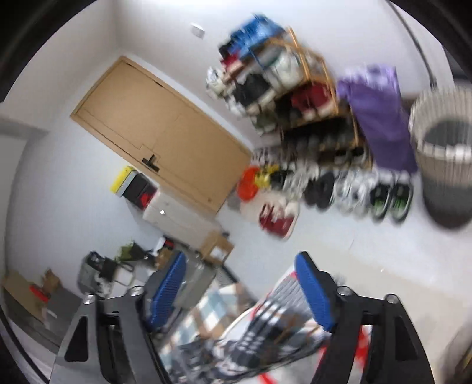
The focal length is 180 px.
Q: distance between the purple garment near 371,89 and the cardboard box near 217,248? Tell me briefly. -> Roughly 1381 millimetres in a straight line.
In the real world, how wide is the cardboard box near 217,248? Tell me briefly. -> About 222 millimetres across.
